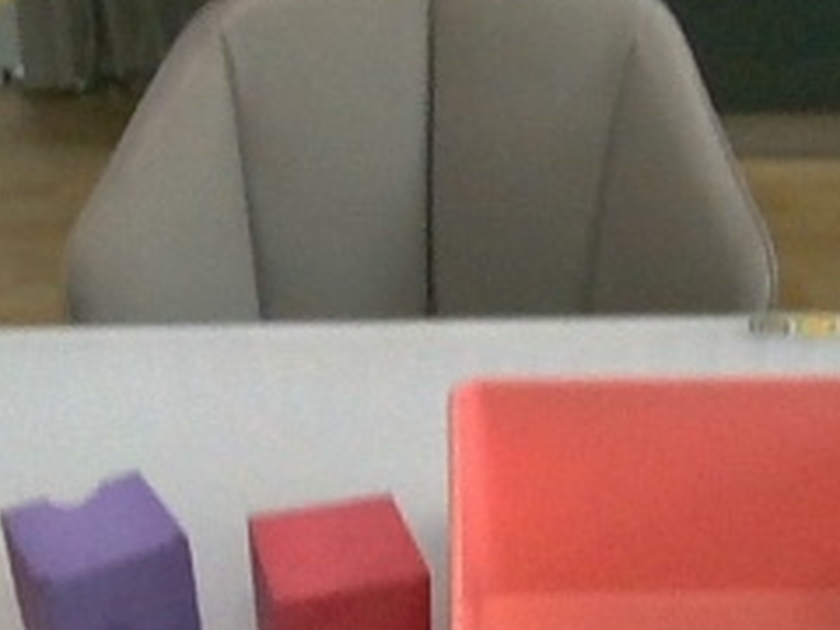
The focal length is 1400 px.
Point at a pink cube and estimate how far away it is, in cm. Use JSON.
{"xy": [341, 582], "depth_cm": 51.7}
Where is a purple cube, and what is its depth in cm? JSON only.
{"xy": [103, 565], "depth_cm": 53.0}
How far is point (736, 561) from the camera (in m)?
0.599
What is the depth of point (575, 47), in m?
0.975
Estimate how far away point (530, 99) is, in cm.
98.3
